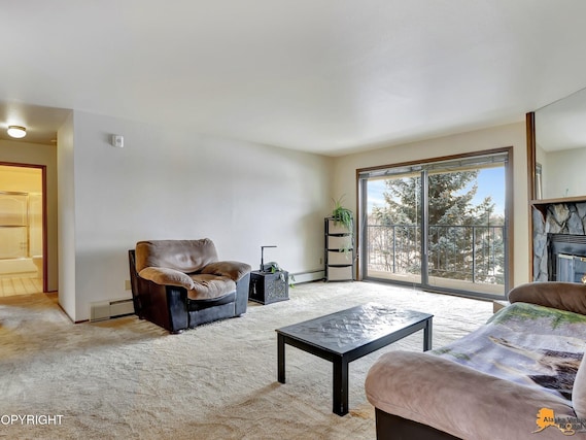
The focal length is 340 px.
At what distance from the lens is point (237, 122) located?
4152 millimetres

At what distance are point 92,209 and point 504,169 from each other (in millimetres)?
5178

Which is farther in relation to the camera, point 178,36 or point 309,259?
point 309,259

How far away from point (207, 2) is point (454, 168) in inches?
170

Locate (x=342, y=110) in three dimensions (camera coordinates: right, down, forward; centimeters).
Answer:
(54, -120, 374)

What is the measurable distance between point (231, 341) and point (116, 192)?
224cm

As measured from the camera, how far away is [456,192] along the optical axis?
16.9 feet

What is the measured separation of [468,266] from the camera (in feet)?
16.6

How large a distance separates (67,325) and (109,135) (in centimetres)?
215

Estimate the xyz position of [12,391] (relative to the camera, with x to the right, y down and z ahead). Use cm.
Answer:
(-183, 111, 213)

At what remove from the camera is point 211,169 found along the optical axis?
478cm

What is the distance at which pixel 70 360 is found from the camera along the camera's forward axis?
103 inches

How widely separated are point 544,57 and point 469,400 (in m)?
2.67

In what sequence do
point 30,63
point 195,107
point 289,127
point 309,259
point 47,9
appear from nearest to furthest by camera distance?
point 47,9, point 30,63, point 195,107, point 289,127, point 309,259

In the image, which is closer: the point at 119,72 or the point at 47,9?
the point at 47,9

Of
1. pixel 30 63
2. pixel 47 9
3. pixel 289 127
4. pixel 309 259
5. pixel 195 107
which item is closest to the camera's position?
pixel 47 9

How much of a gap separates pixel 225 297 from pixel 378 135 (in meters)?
3.10

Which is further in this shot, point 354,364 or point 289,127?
point 289,127

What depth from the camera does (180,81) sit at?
2.92 metres

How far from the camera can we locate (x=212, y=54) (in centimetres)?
243

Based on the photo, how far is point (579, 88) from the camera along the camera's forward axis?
323 centimetres

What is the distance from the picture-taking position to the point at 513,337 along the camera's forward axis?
1.92 meters

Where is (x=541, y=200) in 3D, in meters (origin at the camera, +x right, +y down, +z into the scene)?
(2.65, -0.21, 3.71)
